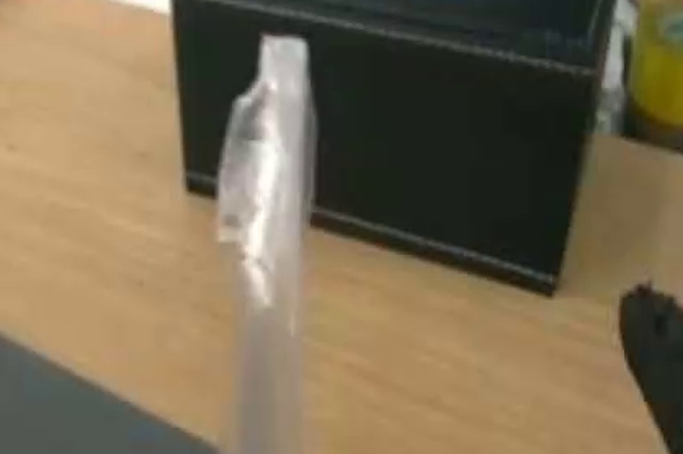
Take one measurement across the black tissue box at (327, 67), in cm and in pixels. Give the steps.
True size ≈ 19.0 cm
Edges: (175, 41), (593, 113)
Apparent size = √((593 − 175)² + (113 − 41)²) = 424 px
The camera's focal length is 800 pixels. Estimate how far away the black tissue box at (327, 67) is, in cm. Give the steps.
Depth = focal length × true size / apparent size = 800 × 19.0 / 424 = 35.8 cm
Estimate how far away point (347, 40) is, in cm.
35.5
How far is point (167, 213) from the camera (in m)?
0.436
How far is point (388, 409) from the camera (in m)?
0.337
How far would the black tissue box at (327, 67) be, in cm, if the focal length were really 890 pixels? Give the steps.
Depth = focal length × true size / apparent size = 890 × 19.0 / 424 = 39.9 cm
